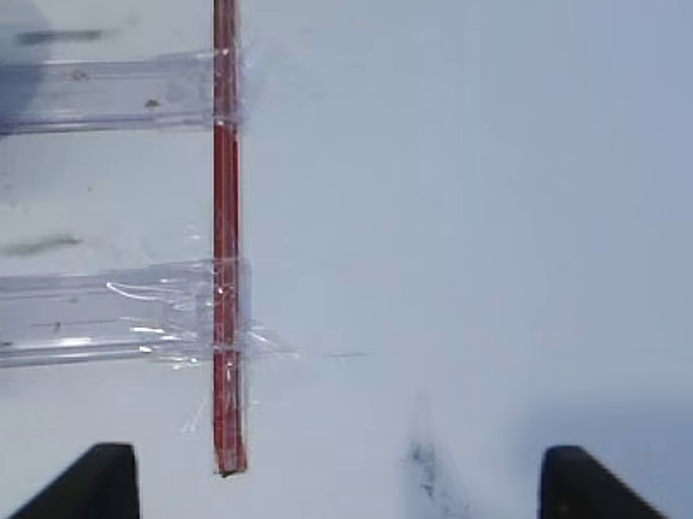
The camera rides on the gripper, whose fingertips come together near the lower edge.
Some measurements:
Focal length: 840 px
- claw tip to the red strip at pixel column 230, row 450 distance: 194mm
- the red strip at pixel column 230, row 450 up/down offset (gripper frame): 97mm down
